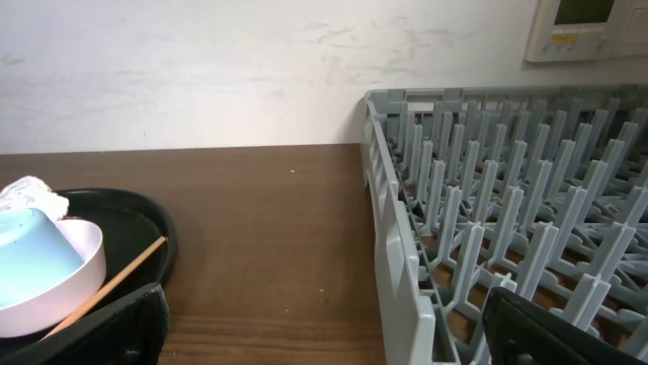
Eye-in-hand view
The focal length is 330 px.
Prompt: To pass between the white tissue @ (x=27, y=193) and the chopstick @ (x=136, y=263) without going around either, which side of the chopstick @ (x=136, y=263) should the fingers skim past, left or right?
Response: left

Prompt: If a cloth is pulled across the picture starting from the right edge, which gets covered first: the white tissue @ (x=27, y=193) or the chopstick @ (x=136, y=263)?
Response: the chopstick

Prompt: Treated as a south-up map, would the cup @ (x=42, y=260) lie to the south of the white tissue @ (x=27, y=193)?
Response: no

